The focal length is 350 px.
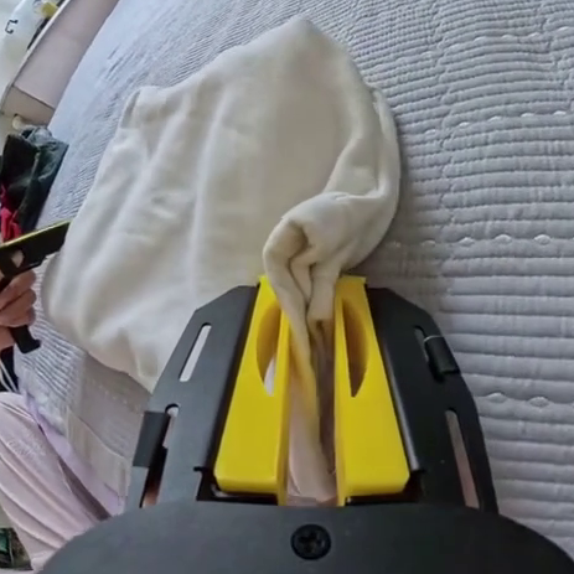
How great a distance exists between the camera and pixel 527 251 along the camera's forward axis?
118 millimetres

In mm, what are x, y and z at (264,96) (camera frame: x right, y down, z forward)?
(-13, -94, 157)

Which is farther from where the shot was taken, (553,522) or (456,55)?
(456,55)

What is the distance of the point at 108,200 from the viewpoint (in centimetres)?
25.0

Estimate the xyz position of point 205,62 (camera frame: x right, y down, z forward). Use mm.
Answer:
(-103, -266, 361)

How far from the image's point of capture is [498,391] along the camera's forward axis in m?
0.114

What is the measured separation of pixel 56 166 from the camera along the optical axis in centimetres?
69.9

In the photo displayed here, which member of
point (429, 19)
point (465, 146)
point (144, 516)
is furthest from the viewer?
point (429, 19)

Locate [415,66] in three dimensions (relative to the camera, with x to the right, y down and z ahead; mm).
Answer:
(75, -132, 174)

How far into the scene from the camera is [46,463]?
0.447 metres

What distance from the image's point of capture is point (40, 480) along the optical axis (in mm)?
420

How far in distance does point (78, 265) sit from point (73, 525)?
0.440m

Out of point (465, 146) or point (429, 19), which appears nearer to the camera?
point (465, 146)

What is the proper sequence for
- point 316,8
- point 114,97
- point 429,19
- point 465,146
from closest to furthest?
1. point 465,146
2. point 429,19
3. point 316,8
4. point 114,97

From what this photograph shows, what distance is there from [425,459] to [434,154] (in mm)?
144

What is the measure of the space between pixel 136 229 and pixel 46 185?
699 mm

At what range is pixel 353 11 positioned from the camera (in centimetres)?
22.3

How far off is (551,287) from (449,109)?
105 mm

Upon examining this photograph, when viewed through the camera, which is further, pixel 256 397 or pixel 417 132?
pixel 417 132

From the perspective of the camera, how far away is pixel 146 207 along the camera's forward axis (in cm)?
21.4

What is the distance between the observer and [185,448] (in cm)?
6.6

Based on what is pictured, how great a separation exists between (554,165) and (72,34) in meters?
1.889

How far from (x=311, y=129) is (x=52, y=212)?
26.30 inches
